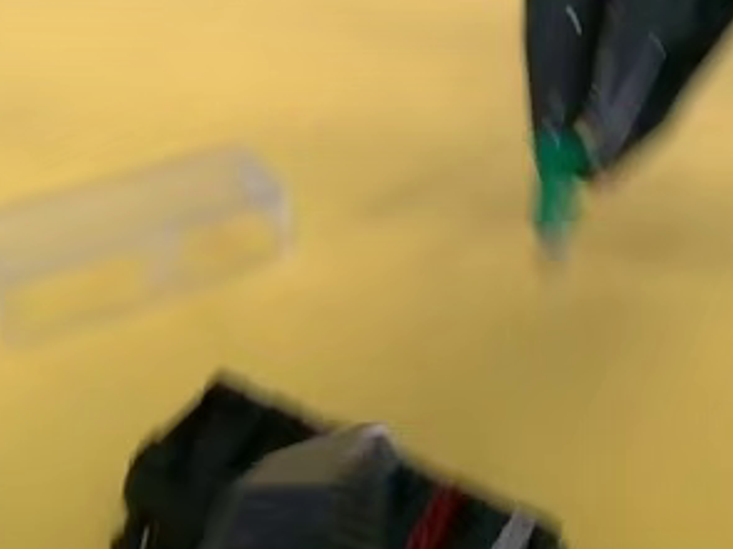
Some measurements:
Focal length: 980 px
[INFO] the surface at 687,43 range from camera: 135 millimetres
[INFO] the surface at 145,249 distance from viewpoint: 311 millimetres
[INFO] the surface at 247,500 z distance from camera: 72 millimetres
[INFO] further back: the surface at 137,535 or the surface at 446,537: the surface at 137,535
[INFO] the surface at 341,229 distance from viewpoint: 324 millimetres
